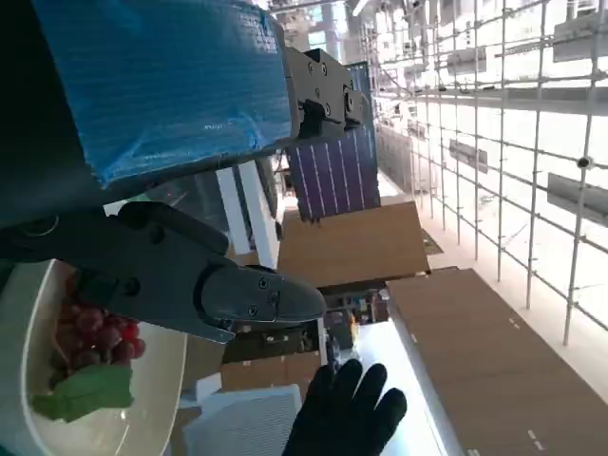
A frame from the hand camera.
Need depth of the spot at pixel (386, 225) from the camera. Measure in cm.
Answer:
I'd estimate 464.6cm.
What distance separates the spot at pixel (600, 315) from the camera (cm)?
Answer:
Approximately 278.2cm.
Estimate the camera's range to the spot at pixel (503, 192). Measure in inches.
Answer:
Somewhere near 147.2in.
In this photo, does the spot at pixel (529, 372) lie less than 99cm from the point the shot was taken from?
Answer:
No
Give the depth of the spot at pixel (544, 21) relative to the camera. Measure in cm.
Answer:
Approximately 275.8cm.
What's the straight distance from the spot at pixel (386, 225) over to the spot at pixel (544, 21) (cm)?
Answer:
It's about 253.3cm.
